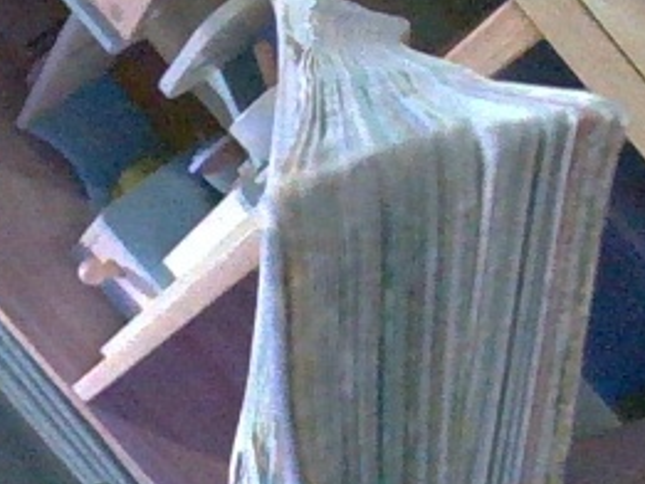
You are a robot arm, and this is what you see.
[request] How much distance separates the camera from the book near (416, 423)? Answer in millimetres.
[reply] 64 millimetres.
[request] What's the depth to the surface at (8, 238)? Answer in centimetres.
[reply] 84.6 centimetres.
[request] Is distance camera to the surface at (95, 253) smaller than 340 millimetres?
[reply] No.
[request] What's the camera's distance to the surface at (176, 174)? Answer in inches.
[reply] 32.3 inches.
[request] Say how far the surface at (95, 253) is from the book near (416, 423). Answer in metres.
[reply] 0.782 metres.
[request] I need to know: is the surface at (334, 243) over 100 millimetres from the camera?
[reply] No.
